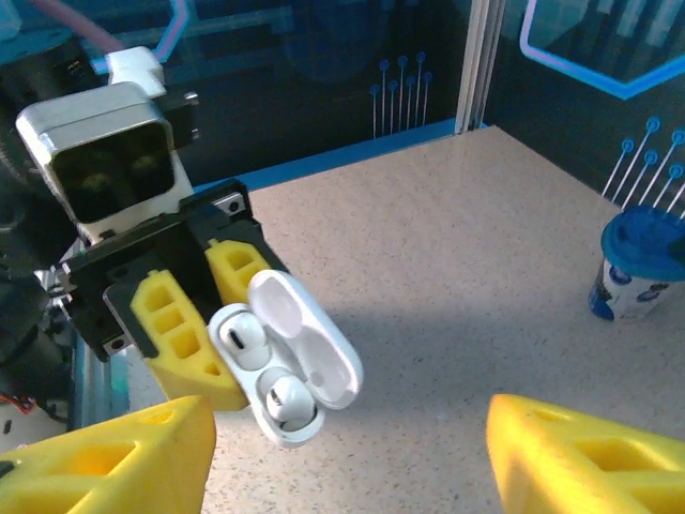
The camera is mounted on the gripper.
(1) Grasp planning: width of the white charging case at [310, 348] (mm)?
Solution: Around 40 millimeters across.
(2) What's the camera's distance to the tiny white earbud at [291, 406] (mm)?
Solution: 143 millimeters, roughly.
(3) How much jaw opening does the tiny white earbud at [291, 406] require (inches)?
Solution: My estimate is 0.6 inches.
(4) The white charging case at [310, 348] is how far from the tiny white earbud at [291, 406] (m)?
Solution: Just about 0.021 meters.
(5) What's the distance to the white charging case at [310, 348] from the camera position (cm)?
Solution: Depth: 15.3 centimeters.
